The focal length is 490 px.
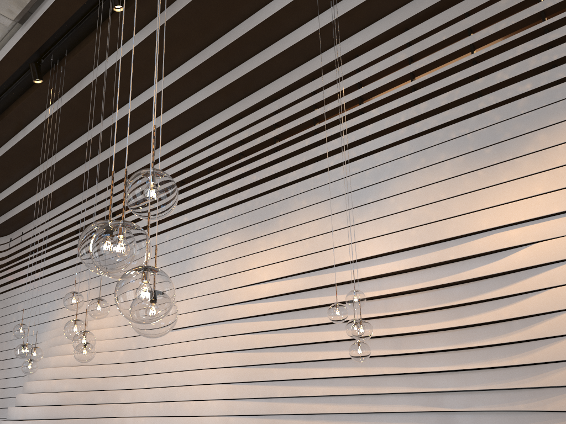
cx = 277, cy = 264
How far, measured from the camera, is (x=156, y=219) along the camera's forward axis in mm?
1557

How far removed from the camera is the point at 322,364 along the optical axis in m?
5.11

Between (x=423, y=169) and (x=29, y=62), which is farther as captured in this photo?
(x=29, y=62)

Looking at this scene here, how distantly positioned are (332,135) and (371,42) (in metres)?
1.05

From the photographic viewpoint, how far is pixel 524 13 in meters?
4.20

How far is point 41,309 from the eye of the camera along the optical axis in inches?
348

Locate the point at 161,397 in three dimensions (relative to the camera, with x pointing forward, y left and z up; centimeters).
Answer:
(621, 148, -169)

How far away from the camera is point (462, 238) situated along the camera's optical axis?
13.6ft

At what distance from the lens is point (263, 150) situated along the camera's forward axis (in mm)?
5927

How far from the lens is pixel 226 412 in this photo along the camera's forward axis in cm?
556

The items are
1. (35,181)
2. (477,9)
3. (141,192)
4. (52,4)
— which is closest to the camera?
(141,192)

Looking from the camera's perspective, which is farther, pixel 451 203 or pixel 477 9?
pixel 477 9

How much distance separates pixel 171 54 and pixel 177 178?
1.70 m

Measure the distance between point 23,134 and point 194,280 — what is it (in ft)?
13.3

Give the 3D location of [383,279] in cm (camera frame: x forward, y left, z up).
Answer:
(466, -102, -14)

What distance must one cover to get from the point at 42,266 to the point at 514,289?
821 centimetres

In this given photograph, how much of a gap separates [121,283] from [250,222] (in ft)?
14.7

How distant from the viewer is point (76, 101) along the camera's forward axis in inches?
272

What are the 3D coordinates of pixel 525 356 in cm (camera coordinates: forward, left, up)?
(389, -198, -74)

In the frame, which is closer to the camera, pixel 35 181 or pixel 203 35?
pixel 203 35

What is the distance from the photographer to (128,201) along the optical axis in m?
1.52

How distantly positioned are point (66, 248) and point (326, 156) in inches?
217

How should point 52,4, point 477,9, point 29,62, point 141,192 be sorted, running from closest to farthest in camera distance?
point 141,192
point 477,9
point 52,4
point 29,62
